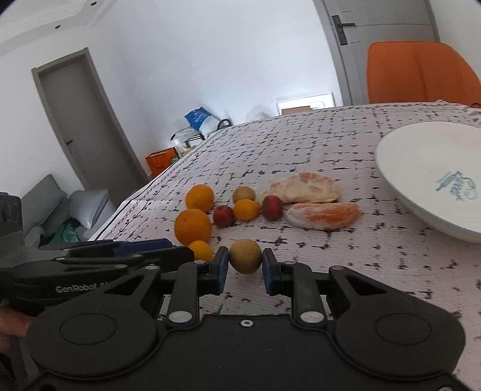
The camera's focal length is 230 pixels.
Question: Between saying the white bowl at pixel (430, 163) is on the photo's right and saying it is on the photo's left, which is accurate, the first or the second?
Answer: the first

Question: A hand reaching in from which edge of the photo is less likely to knock the white bowl at pixel (430, 163), right or left?
Answer: left

Question: If the camera were focused on the small orange fruit at pixel (192, 226), would switching to the yellow-brown round fruit at pixel (244, 253) mean focusing farther away?
Answer: no

Question: A robot ignoring depth compares the image sizes of the yellow-brown round fruit at pixel (244, 253) and the small brownish round fruit at pixel (273, 207). Would it overestimate or underestimate the true size of the yellow-brown round fruit at pixel (244, 253) relative to the small brownish round fruit at pixel (273, 207)?
Answer: overestimate

Question: Which of the small brownish round fruit at pixel (273, 207) or the small orange fruit at pixel (192, 226) would a right-to-left scan of the image pass over first?
Answer: the small brownish round fruit

